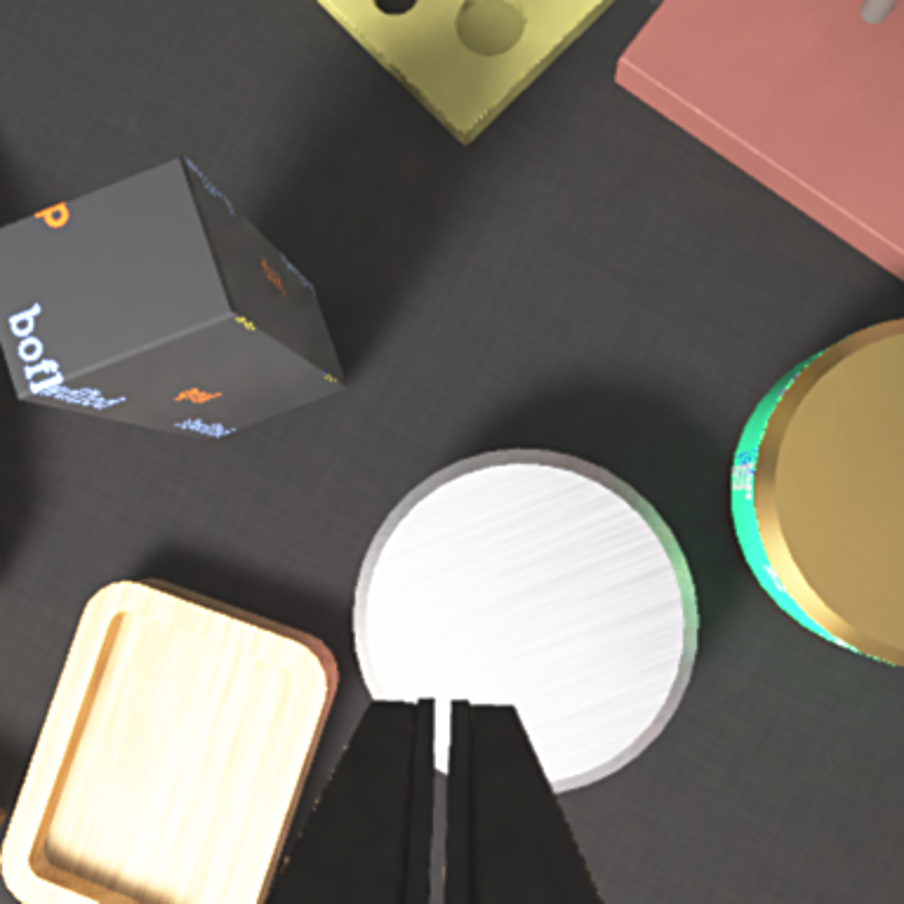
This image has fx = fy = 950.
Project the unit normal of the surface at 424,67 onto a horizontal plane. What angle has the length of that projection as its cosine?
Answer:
90 degrees
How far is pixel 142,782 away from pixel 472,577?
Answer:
11.6 cm
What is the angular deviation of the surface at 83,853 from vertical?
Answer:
90 degrees
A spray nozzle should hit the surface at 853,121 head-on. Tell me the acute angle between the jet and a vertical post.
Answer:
0 degrees
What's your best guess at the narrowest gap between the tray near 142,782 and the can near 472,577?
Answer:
1.4 cm
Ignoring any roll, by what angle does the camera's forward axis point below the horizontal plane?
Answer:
84 degrees
